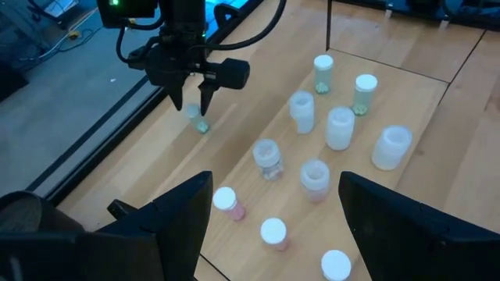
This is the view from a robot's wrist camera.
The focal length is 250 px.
(1) Pulled directly away from the camera, would the white cap @ [336, 262] lead the way ahead of the medicine bottle @ [323, 61]?
Solution: No
(2) After exchanging the positions of the medicine bottle @ [323, 61] and the white cap @ [336, 262], would the camera see the white cap @ [336, 262] as the more distant of the two?
Solution: Yes
(3) If the pink bottle @ [226, 203] rolls and bumps the white cap @ [336, 262], does the white cap @ [336, 262] get pushed left or right as the camera sees it?
Solution: Right
(4) If the pink bottle @ [226, 203] were pushed sideways until it fit snugly against the white cap @ [336, 262], which way would it travel in the photo, left or right?
Solution: Right
